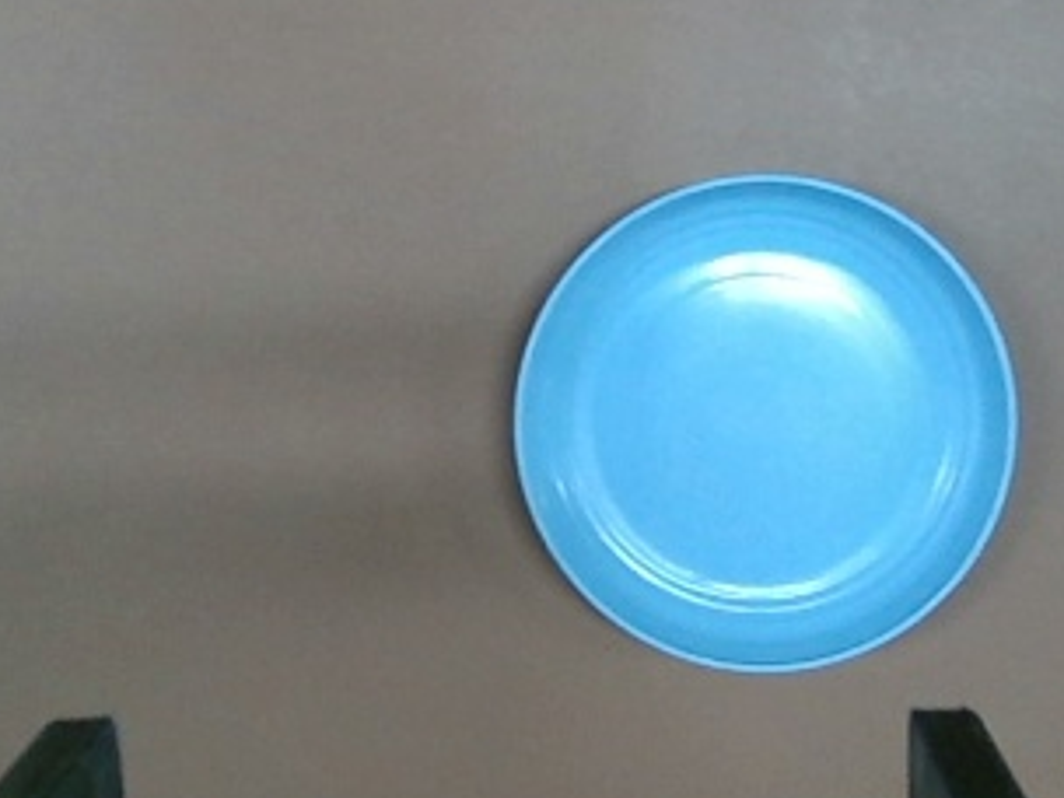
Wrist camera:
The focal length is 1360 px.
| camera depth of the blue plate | 21.7 inches |
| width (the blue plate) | 7.8 inches |
